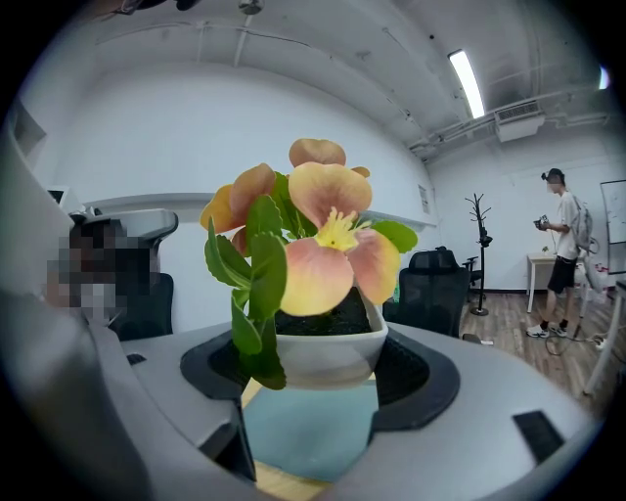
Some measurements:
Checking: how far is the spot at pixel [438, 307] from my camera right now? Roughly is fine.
approx. 0.8 metres
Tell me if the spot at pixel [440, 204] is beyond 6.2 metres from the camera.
nope
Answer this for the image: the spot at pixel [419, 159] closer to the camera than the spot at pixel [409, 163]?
nope
